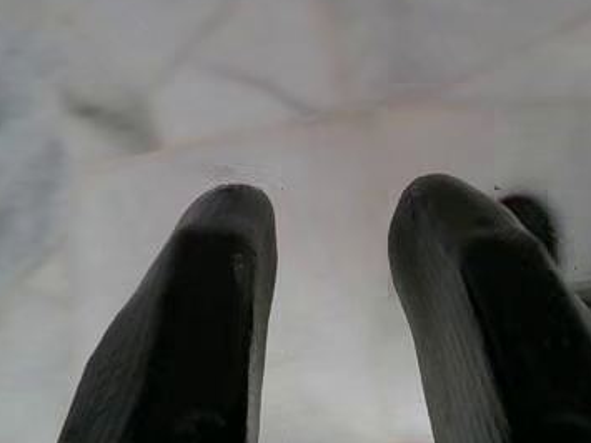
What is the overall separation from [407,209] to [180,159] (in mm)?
627

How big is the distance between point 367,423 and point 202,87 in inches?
15.10

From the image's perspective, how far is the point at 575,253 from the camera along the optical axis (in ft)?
2.146

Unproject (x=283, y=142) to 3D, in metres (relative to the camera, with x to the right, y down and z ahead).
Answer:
(-0.012, -0.081, 0.684)

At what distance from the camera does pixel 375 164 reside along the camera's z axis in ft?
2.201

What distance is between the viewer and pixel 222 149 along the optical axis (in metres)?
0.697

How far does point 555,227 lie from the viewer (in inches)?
25.80

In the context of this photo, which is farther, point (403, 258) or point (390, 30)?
point (390, 30)

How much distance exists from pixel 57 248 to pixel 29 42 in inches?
9.47

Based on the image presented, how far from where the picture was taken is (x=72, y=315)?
0.761 metres

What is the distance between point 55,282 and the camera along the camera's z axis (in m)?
0.761

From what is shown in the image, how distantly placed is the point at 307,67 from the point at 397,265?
598 mm

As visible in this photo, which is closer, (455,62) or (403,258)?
(403,258)

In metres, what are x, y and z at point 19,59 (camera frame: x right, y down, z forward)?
(-0.320, -0.187, 0.760)

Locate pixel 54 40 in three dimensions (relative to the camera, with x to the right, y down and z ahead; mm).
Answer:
(-277, -207, 753)

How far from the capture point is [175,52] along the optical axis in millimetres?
717

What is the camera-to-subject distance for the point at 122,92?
2.393ft

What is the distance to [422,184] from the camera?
0.333ft

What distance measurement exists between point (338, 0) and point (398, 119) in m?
0.137

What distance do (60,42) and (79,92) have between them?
0.066m
